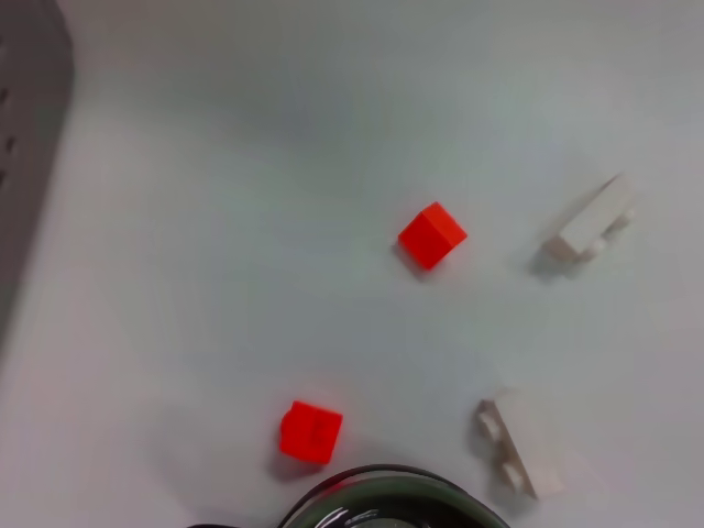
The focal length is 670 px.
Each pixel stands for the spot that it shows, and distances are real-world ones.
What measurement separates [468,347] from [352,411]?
0.04 meters

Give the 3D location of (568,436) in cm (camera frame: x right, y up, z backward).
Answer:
(7.1, -5.4, -21.6)

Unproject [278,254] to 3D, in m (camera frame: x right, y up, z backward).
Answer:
(-0.022, 0.005, -0.223)

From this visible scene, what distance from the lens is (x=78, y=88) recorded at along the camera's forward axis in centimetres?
23.1

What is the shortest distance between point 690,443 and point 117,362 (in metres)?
0.18

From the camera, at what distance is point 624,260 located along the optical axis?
226 millimetres

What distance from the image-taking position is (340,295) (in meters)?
0.22

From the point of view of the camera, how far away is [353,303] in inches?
8.71

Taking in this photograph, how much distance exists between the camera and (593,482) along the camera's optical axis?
0.21 metres

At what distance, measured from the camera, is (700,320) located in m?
0.22

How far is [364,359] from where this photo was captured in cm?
21.8

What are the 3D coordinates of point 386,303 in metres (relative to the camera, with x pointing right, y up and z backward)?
(0.014, -0.012, -0.221)

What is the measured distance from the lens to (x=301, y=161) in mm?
229

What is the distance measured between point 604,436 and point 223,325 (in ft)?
0.42

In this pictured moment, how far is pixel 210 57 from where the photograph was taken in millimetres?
234

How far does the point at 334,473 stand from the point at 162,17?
166 millimetres

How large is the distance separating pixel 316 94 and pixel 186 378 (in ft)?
0.35

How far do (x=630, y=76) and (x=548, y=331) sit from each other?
0.10 m
